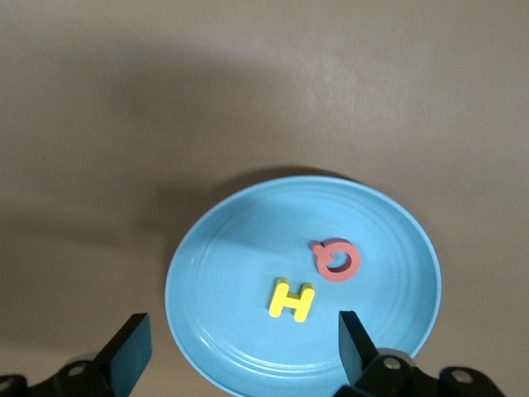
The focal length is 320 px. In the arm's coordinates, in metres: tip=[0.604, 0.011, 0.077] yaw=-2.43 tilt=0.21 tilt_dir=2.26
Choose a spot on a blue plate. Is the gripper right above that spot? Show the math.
Blue plate: pixel (252, 239)
Spot straight below the gripper: (250, 248)
Gap right in the image ≈ 0.002 m
Gap up in the image ≈ 0.007 m
Image right, in the arm's axes = (cos(yaw), sin(yaw)) = (cos(-2.43), sin(-2.43)) = (-0.757, -0.653)
Image up, in the arm's axes = (-sin(yaw), cos(yaw)) = (0.653, -0.757)
Move = gap right × image right + gap up × image up = 0.002 × (-0.757, -0.653) + 0.007 × (0.653, -0.757) = (0.003, -0.007) m
Target = tip + move = (0.604, 0.011) + (0.003, -0.007) = (0.607, 0.004) m
Distance to move = √(0.003² + (-0.007)²) = 0.008 m
Lined up (within 0.02 m)? 0.008 < 0.02, so yes
